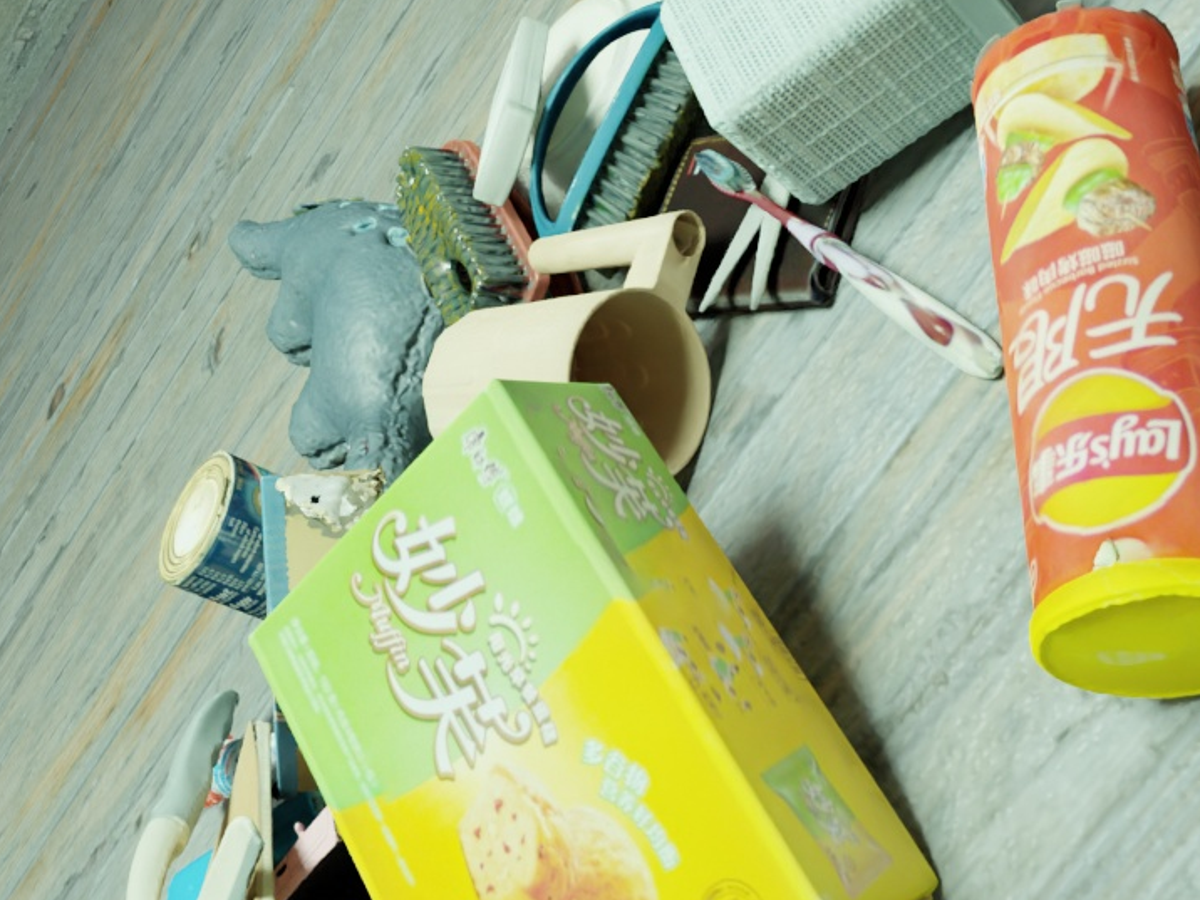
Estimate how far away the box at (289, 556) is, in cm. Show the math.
Edge pixels: (302, 474), (312, 791)
Physical size parallel to the image plane ≈ 14.7 cm
Size in the image = √((312 − 302)² + (791 − 474)²) = 317 px
Focal length ≈ 1540 px
Distance from the camera = focal length × physical size / size in the image = 1540 × 14.7 / 317 = 71.4 cm
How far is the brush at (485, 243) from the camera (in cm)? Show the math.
Edge pixels: (416, 147), (499, 306)
Physical size parallel to the image plane ≈ 9.5 cm
Size in the image = √((499 − 416)² + (306 − 147)²) = 179 px
Distance from the camera = focal length × physical size / size in the image = 1540 × 9.5 / 179 = 81.7 cm
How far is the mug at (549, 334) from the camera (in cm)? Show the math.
Edge pixels: (423, 373), (712, 373)
Physical size parallel to the image plane ≈ 12.8 cm
Size in the image = 712 − 423 = 289 px
Distance from the camera = focal length × physical size / size in the image = 1540 × 12.8 / 289 = 68.2 cm
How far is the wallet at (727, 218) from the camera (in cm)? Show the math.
Edge pixels: (659, 208), (860, 208)
Physical size parallel to the image plane ≈ 9.0 cm
Size in the image = 860 − 659 = 201 px
Distance from the camera = focal length × physical size / size in the image = 1540 × 9.0 / 201 = 69.0 cm
